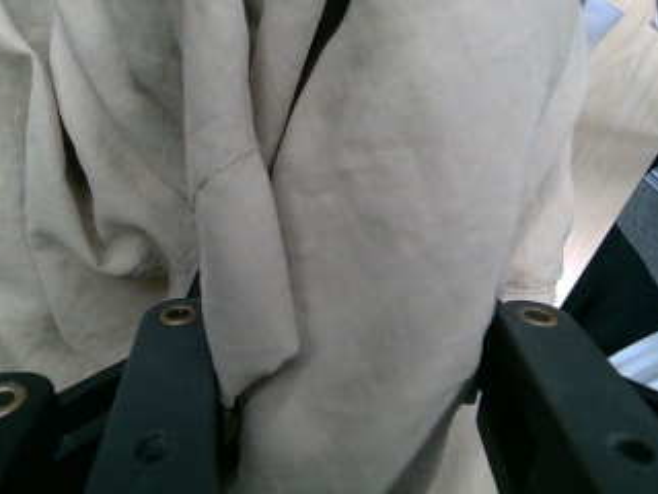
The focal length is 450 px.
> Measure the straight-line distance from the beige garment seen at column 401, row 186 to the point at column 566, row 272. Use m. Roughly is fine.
0.29 meters
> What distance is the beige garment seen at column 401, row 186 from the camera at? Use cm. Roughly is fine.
6 centimeters
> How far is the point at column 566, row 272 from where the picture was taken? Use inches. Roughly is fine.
12 inches
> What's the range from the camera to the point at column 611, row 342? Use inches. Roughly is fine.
15 inches
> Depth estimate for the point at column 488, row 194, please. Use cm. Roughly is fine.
7 centimeters
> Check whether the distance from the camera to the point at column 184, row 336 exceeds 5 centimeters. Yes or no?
Yes
